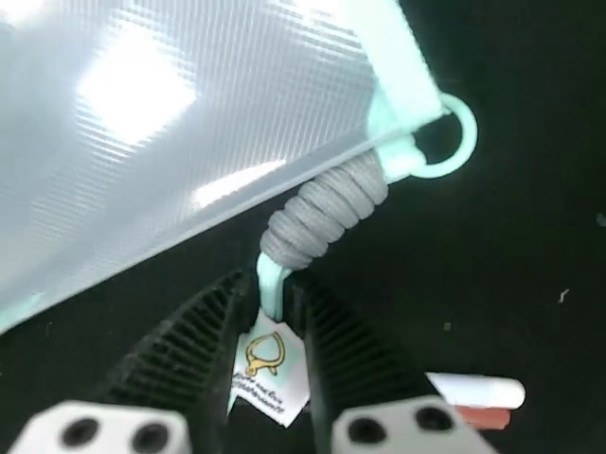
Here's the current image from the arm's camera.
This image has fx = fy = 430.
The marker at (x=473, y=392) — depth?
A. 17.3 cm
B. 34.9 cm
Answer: A
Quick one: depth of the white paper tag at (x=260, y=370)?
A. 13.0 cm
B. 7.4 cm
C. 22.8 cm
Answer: A
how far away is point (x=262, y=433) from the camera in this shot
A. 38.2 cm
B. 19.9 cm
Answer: B
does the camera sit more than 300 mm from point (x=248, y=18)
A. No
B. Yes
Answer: A
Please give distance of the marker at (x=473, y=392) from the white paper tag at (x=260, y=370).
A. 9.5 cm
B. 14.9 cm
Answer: A
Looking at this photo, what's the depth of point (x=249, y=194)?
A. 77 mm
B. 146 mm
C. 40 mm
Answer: B
